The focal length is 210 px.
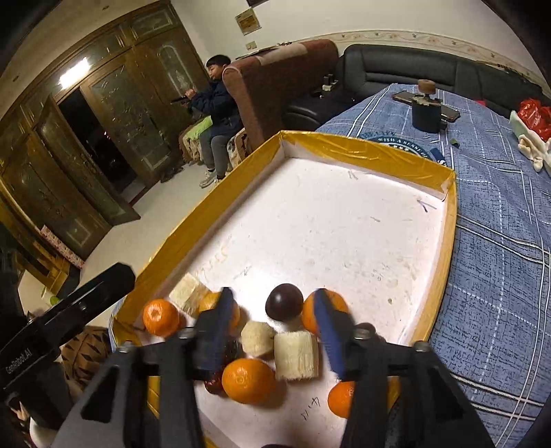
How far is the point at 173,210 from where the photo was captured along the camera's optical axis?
1.84m

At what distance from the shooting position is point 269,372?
0.398 feet

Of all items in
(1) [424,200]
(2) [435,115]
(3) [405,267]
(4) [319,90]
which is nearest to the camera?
(3) [405,267]

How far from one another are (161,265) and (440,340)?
0.866 ft

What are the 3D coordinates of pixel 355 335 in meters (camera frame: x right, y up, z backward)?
(0.034, -0.039, -0.074)

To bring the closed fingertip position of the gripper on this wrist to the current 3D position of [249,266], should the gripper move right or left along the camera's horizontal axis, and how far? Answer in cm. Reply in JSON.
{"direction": "left", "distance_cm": 2.3}

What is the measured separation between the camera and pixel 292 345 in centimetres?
12.1

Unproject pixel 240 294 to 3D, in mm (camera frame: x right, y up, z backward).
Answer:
(-29, -51, -184)

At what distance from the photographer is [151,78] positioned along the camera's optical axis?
1.84 m

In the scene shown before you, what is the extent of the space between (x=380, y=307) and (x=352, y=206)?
4.21 inches

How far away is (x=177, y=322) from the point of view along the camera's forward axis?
172mm

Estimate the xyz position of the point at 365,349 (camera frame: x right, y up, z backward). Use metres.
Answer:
(0.034, -0.041, -0.065)

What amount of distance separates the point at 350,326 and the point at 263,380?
75mm

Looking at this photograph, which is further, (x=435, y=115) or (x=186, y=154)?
(x=186, y=154)

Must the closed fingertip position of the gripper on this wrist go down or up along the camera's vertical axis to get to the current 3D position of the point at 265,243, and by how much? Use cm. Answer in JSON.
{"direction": "up", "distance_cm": 3.1}

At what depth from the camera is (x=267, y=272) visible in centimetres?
19.1

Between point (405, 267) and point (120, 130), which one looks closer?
point (405, 267)

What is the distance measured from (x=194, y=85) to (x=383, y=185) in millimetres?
3209

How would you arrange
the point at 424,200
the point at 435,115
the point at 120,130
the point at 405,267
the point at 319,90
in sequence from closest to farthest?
the point at 405,267, the point at 424,200, the point at 435,115, the point at 319,90, the point at 120,130

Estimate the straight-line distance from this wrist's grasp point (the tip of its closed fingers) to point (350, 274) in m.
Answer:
0.07

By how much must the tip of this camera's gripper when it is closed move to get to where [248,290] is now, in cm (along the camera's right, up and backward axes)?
(-2.3, -1.0, -5.6)

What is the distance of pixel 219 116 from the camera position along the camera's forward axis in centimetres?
140.3

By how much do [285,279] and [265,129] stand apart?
1222 mm

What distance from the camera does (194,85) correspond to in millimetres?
2291

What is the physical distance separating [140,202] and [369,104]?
2773 mm

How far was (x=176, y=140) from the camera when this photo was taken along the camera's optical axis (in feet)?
8.32
